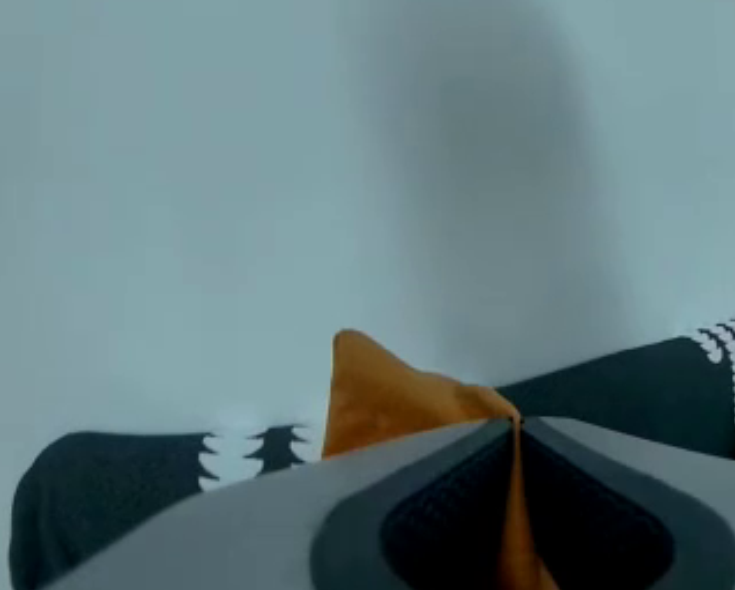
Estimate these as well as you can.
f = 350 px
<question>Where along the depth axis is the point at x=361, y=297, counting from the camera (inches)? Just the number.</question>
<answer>11</answer>
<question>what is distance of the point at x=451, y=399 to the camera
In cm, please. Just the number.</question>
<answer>13</answer>
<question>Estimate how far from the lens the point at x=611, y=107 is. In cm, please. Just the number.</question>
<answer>29</answer>
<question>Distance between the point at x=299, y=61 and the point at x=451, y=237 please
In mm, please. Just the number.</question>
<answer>186</answer>
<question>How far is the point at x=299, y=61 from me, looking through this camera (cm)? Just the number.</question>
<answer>24</answer>
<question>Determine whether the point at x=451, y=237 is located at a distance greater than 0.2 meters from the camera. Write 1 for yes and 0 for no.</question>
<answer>1</answer>
